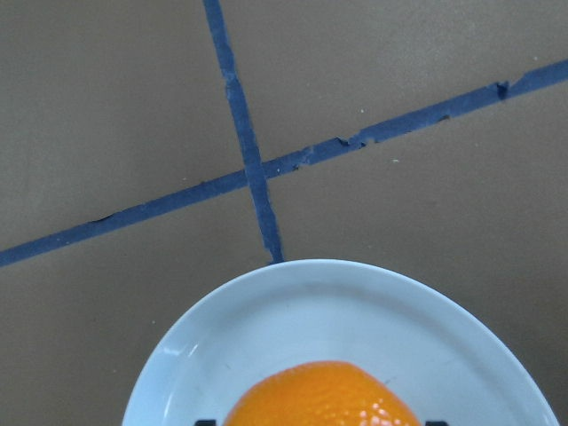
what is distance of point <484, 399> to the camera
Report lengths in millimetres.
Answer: 165
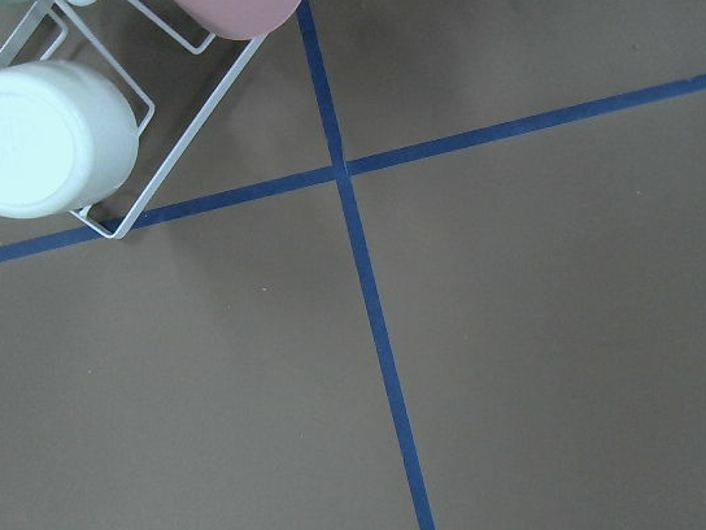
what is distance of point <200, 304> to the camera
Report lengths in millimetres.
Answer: 396
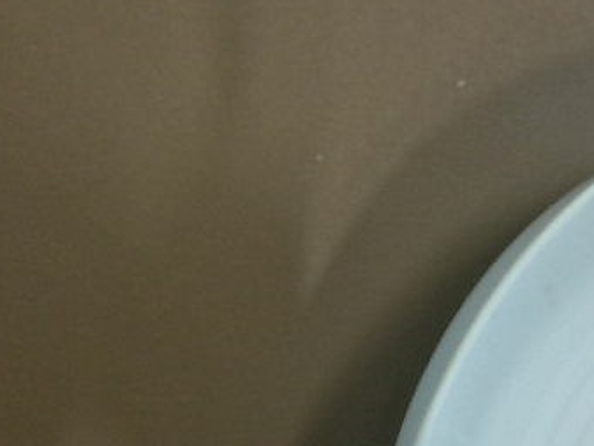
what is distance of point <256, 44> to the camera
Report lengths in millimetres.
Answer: 147
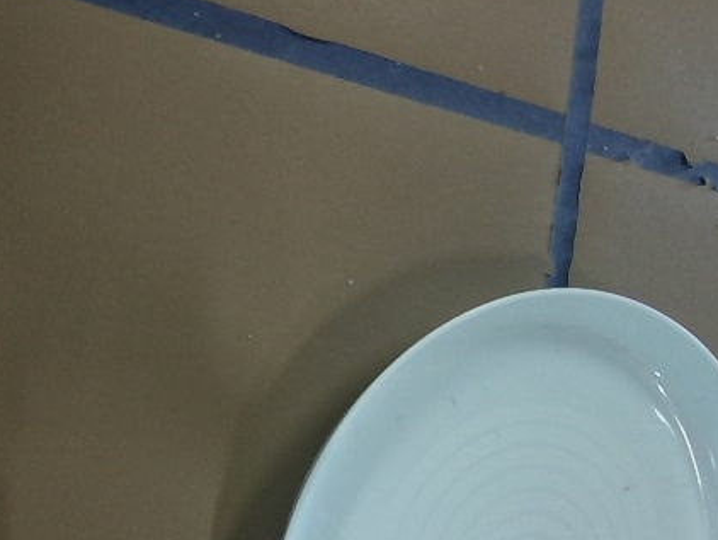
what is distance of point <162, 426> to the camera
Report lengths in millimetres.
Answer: 201
